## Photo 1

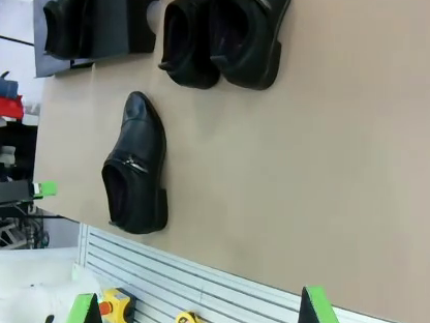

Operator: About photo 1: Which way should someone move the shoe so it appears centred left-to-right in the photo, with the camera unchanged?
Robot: right
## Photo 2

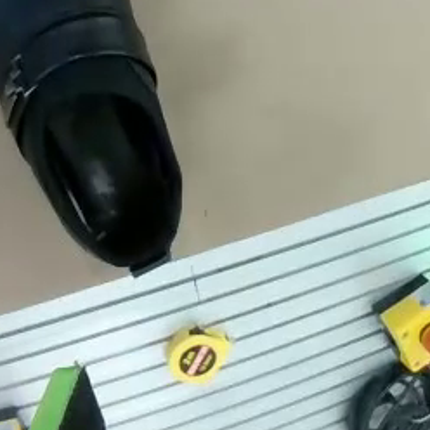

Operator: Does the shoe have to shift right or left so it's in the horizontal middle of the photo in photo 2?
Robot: right
